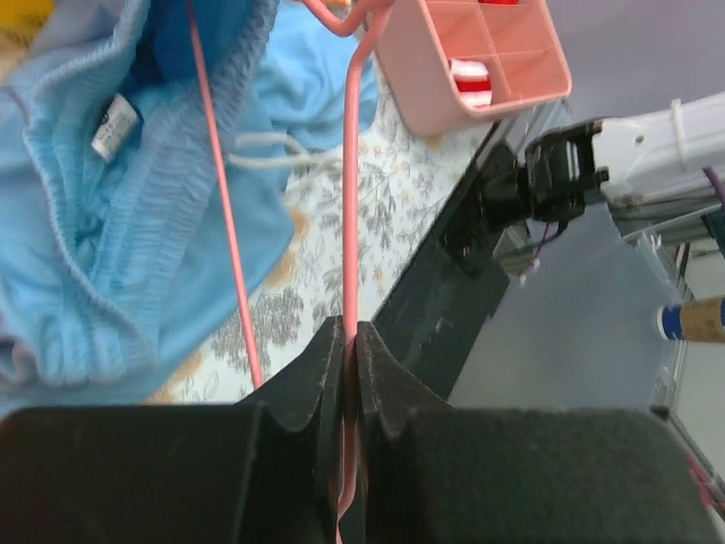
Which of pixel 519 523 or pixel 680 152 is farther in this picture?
pixel 680 152

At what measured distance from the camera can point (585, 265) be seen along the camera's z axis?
2.164ft

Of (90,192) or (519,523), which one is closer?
(519,523)

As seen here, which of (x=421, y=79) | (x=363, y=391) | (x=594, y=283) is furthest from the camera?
(x=594, y=283)

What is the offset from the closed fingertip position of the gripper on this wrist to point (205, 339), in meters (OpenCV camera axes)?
(-0.102, 0.026, 0.161)

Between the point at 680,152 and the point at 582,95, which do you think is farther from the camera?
the point at 582,95

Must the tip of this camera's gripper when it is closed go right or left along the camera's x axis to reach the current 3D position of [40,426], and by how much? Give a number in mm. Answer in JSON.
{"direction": "left", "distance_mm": 22}

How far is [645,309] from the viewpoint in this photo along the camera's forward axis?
748 mm

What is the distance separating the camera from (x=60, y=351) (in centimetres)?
22.0

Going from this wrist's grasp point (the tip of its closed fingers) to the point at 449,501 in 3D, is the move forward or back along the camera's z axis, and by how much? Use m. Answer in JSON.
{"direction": "back", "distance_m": 0.115}

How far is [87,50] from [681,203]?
0.78m

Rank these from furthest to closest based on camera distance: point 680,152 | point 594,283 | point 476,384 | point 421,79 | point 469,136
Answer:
1. point 594,283
2. point 469,136
3. point 476,384
4. point 421,79
5. point 680,152

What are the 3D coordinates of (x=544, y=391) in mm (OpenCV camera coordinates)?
(238, 144, 552)

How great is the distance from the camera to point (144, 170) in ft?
0.88

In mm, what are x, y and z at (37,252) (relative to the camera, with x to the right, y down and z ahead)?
(-173, -13, 241)

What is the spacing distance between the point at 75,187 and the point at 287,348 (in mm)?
191

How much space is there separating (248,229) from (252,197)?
0.083 ft

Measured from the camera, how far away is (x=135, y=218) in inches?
10.54

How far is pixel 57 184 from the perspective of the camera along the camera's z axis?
246mm

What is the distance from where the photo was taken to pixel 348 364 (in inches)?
4.96

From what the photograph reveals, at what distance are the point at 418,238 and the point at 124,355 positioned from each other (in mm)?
316

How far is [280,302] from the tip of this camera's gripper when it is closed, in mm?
229

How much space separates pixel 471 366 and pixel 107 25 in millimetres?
435

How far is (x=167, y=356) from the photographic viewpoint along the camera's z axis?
11.32 inches

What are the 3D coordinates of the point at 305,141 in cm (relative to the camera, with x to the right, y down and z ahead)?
(-4.4, -12.3, 40.4)

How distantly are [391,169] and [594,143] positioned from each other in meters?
0.19

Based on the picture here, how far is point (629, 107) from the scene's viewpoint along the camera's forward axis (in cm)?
65.8
